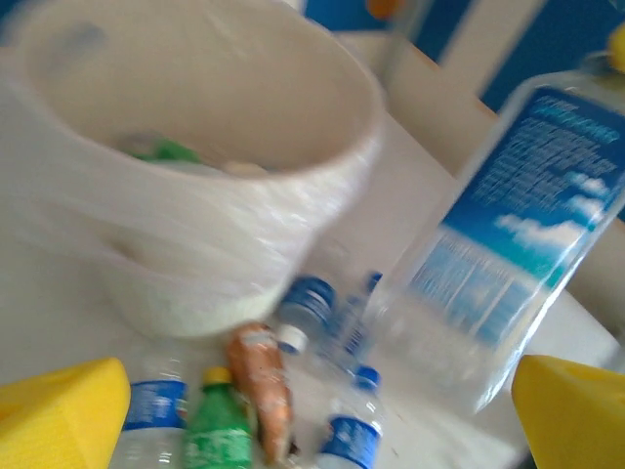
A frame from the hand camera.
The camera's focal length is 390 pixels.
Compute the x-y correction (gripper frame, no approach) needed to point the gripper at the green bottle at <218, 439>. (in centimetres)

Go 8.8cm left and 24.4cm down.

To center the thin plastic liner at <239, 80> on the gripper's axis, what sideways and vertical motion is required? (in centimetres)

It's 8.6cm left and 4.1cm up.

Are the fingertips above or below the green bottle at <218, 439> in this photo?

In the photo, the fingertips are above the green bottle at <218, 439>.

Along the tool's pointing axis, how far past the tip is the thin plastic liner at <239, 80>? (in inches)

Approximately 15.2in.

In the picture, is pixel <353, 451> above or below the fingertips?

Pixel <353, 451> appears below the fingertips in the picture.

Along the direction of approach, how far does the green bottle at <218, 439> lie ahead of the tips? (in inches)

6.3in from the fingertips.

